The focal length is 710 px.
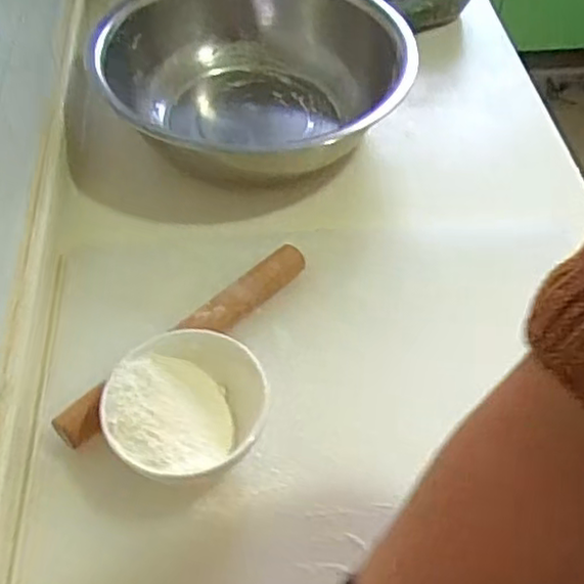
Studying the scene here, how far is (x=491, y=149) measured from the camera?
2.593 ft

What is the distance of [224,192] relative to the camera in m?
0.728

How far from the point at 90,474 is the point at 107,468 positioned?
0.012 meters

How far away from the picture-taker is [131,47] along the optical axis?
2.515ft

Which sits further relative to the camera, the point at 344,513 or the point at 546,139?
the point at 546,139

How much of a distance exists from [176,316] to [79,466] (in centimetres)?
14.3

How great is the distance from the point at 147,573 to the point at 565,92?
197.6 centimetres

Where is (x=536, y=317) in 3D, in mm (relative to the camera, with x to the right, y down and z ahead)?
(100, 10, 288)

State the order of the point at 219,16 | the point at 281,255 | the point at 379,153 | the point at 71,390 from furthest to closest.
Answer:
the point at 219,16, the point at 379,153, the point at 281,255, the point at 71,390

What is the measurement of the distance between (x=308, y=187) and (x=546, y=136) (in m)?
0.294

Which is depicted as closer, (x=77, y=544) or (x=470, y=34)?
(x=77, y=544)

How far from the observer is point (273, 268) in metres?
0.606

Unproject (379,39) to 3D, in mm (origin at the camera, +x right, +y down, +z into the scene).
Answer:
(97, -278, 764)

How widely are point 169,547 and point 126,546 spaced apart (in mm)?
29

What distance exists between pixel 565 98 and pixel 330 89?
1467mm

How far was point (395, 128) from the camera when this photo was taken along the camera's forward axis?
2.544ft

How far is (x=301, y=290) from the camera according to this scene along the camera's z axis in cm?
61.1

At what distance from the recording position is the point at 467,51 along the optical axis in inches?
35.13

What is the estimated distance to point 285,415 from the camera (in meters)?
0.540

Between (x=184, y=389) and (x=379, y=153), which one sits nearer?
(x=184, y=389)

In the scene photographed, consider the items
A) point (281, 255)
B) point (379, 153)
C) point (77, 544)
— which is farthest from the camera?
point (379, 153)

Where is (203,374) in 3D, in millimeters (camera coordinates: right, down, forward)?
(-68, 63, 541)

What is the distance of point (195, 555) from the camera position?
48.5cm
